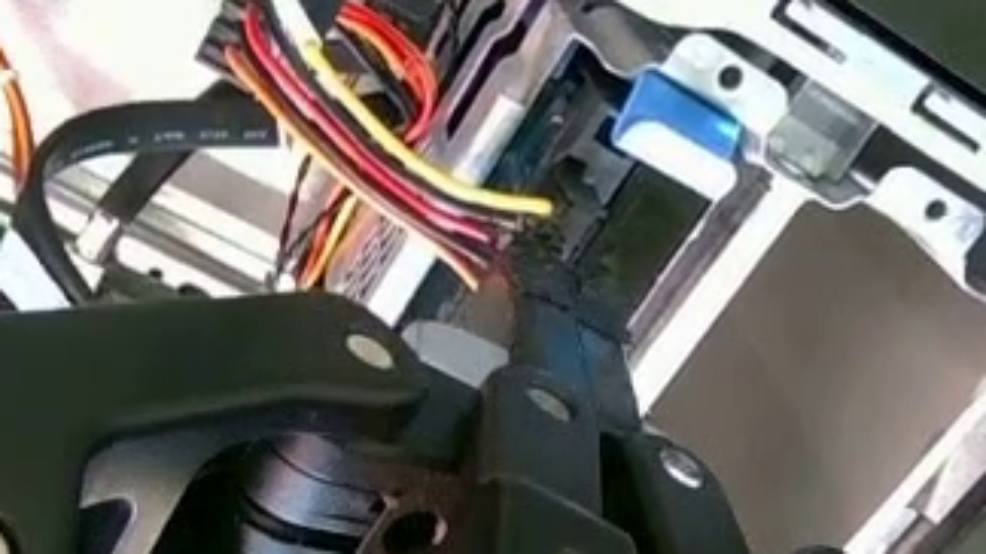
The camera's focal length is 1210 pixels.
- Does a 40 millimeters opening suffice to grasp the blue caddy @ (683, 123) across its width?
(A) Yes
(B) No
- A
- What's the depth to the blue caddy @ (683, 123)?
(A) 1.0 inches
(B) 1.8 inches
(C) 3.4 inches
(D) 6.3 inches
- D
